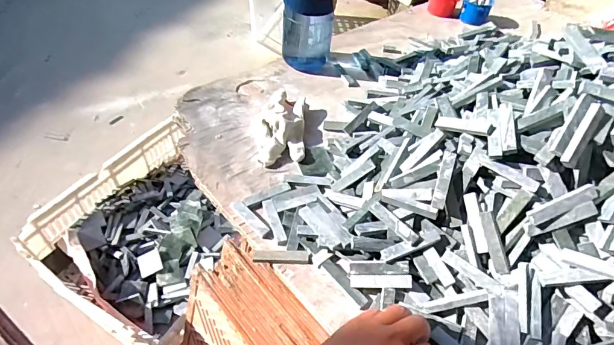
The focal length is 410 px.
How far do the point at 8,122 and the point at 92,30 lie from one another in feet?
1.248

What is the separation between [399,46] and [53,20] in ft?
2.766

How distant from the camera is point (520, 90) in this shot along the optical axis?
456 millimetres

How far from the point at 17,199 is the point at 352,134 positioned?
710 mm

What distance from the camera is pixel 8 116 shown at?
865 mm

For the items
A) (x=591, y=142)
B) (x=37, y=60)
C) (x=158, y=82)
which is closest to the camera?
(x=591, y=142)

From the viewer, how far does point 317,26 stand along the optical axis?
0.627 m

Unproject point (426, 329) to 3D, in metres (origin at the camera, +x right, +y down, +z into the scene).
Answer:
(0.109, 0.144, 0.379)

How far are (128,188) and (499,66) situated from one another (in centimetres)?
75.7

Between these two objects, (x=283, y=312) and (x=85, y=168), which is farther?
(x=85, y=168)

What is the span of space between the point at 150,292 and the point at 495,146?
0.679m

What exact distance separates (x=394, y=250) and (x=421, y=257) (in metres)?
0.029

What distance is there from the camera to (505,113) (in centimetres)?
42.2

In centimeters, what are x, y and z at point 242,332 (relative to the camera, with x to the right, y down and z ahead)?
(-9.2, 22.6, 58.2)

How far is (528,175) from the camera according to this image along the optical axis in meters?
0.408

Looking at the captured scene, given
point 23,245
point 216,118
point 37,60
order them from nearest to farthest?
point 216,118 → point 23,245 → point 37,60

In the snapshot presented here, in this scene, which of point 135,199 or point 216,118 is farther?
point 135,199

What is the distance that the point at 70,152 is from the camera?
36.87 inches

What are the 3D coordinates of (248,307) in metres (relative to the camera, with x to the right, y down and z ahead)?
(-0.086, 0.197, 0.601)

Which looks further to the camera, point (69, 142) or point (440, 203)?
point (69, 142)

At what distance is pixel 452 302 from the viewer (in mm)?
407

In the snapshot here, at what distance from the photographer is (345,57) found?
0.730m

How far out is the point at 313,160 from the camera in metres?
0.548
